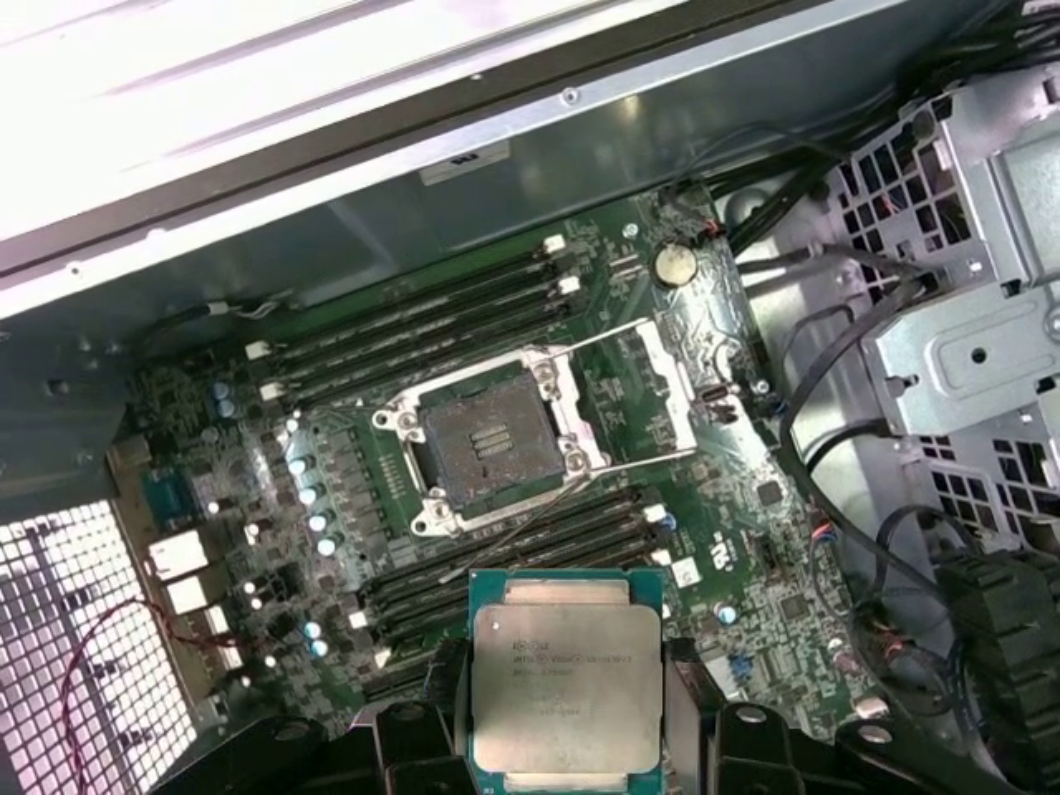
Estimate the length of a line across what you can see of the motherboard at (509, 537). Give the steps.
True size ≈ 27.7 cm
Opposite edges: (231, 627), (769, 454)
Apparent size = sqrt((769 - 231)^2 + (627 - 454)^2) = 565 px
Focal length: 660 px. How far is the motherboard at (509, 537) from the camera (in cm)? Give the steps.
Depth = focal length * true size / apparent size = 660 * 27.7 / 565 = 32.4 cm
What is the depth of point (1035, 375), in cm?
24.7
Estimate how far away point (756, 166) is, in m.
0.340
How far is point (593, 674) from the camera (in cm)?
14.8
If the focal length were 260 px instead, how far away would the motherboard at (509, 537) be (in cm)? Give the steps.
Depth = focal length * true size / apparent size = 260 * 27.7 / 565 = 12.7 cm
